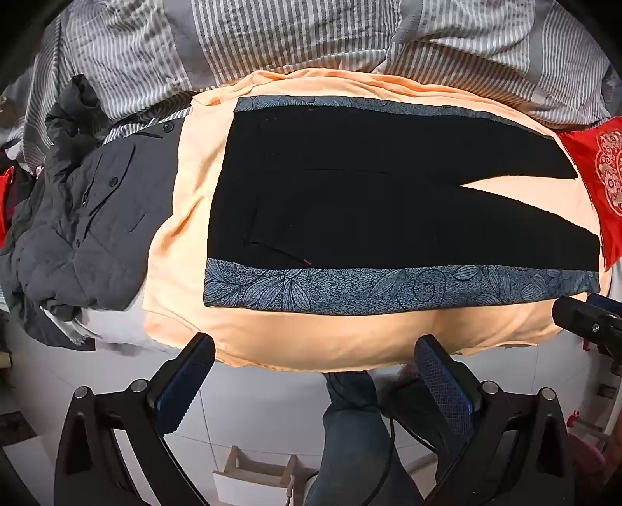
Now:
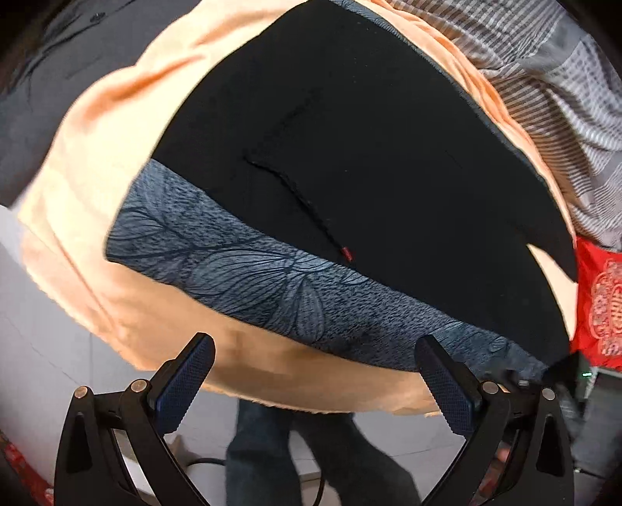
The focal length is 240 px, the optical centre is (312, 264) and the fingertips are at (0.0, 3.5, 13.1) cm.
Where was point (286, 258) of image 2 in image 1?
[280, 275]
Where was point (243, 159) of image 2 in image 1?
[245, 243]
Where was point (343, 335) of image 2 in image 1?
[319, 300]
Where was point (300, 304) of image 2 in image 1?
[292, 292]
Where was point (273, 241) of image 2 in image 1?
[272, 270]
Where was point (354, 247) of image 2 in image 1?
[309, 256]
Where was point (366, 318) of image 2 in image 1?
[328, 288]
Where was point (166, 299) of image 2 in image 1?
[238, 315]
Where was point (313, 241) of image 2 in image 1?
[289, 263]
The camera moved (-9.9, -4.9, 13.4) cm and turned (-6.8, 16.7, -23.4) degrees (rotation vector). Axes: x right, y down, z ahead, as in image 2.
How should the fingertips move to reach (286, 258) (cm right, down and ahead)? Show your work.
Match in image 1: (280, 275)
Lens distortion: small
With the camera's turn undone = (280, 275) rotated by (6.8, -16.7, 23.4) degrees = (209, 217)
Parallax in x = 209 - 286 = -77 px
Pixels from centre = 209 - 312 = -103 px
Depth = (focal length × move right - pixels from centre × move ahead) / parallax = (240 × (-9.9) - (-103) × 13.4) / (-77) = (-2376 - (-1380.2)) / (-77) = -995.8 / (-77) = 12.9 cm
Right of the camera = (x - centre x) × depth / focal length = (286 - 312) × 12.9 / 240 = -1.4 cm
Down from the camera = (y - centre y) × depth / focal length = (258 - 264) × 12.9 / 240 = -0.3 cm
From the fingertips = (right, down, depth) - fingertips = (-1.4, -0.3, 12.9) - (0.0, 3.5, 13.1) = (-1.4, -3.8, -0.2) cm
Is that point where the fingertips would close? no
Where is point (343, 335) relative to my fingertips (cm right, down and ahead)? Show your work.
Match in image 1: (319, 300)
Lens distortion: small
With the camera's turn undone = (319, 300) rotated by (6.8, -16.7, 23.4) degrees = (240, 258)
Parallax in x = 240 - 343 = -103 px
Pixels from centre = 240 - 312 = -72 px
Depth = (focal length × move right - pixels from centre × move ahead) / parallax = (240 × (-9.9) - (-72) × 13.4) / (-103) = (-2376 - (-964.8)) / (-103) = -1411.2 / (-103) = 13.7 cm
Right of the camera ≈ 1.9 cm
Down from the camera ≈ 4.2 cm
From the fingertips = (right, down, depth) - fingertips = (1.9, 4.2, 13.7) - (0.0, 3.5, 13.1) = (1.9, 0.7, 0.6) cm
Is that point where the fingertips would close? maybe
